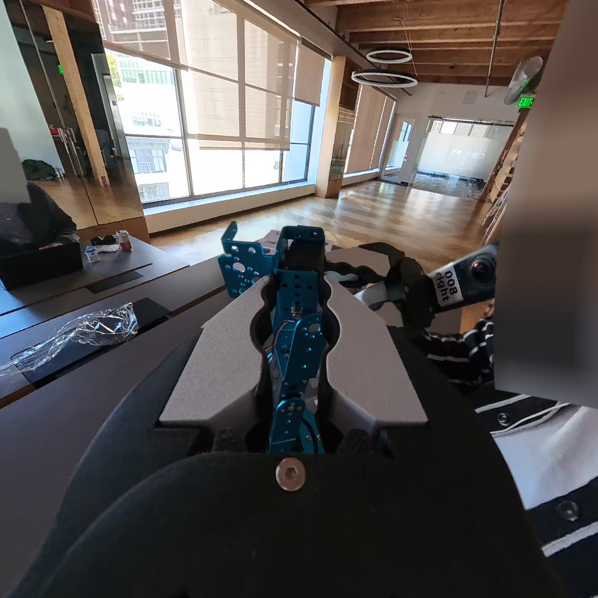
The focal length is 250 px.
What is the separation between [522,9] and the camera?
3.682 metres

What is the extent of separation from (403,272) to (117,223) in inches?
128.35

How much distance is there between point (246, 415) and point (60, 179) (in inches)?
123.39

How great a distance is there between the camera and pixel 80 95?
209.1 cm

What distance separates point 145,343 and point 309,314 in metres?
0.480

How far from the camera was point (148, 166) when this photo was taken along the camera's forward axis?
3362 mm

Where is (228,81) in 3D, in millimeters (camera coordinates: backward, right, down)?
(-3830, -1072, -3326)

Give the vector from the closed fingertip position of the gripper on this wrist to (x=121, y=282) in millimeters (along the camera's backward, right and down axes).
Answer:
(-1207, -964, -74)

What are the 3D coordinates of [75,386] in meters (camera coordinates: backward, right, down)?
(-0.413, -0.367, 0.144)

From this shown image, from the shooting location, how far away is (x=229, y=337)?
0.089 metres

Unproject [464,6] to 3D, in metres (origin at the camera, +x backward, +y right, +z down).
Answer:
(-3.918, 2.585, -4.564)

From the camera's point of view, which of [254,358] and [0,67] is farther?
[0,67]

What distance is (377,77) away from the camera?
152.97 inches

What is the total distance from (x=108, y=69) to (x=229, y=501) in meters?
3.367

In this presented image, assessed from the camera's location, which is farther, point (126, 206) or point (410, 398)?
point (126, 206)

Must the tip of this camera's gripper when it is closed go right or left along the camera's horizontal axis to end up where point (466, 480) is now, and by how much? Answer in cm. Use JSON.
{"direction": "right", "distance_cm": 3.5}

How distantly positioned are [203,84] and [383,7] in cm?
361.8

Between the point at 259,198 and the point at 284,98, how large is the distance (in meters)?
1.932

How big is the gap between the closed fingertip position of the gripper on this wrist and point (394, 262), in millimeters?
140

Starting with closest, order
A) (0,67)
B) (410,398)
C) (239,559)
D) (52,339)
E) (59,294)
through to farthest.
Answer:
(239,559)
(410,398)
(52,339)
(59,294)
(0,67)

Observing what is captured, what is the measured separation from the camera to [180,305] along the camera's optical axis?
620 millimetres

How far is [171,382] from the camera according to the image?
7.3cm

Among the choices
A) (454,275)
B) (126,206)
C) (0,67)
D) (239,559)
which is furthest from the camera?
(126,206)

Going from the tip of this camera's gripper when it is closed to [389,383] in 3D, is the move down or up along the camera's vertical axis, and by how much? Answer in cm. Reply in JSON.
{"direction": "down", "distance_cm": 3.9}

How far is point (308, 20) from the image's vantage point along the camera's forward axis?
4.178 meters

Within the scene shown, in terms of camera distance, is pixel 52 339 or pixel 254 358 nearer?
pixel 254 358

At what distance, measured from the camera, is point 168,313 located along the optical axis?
0.588 m
